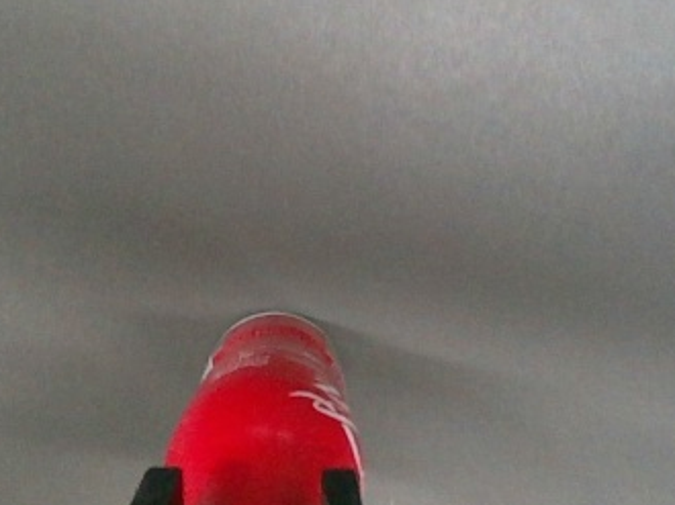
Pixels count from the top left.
1. If I'm looking through this camera, how far away is the bottle at column 271, row 426? Report lengths in metres. Answer in JSON.
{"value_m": 0.179}
2. Along the viewing direction, how far away is the spot at pixel column 203, row 93? Report lengths in metres. Answer in JSON.
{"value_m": 0.295}
3. Please report the distance between the lens and the spot at pixel column 330, row 152. Report lengths in metres. Answer in JSON.
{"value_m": 0.300}
4. Please give distance of the spot at pixel column 9, row 395 from the bottle at column 271, row 426. Report lengths in metres. Answer in JSON.
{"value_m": 0.169}
5. Range to the spot at pixel column 608, row 403? Report lengths in metres. Answer in JSON.
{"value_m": 0.317}
6. From the camera, how far is the spot at pixel column 330, row 356? Report lengths in metres. Answer in JSON.
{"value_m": 0.284}
7. what's the real distance the spot at pixel column 330, row 356 to the spot at pixel column 117, row 35
Report lengths in metres. Answer in JSON.
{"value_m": 0.144}
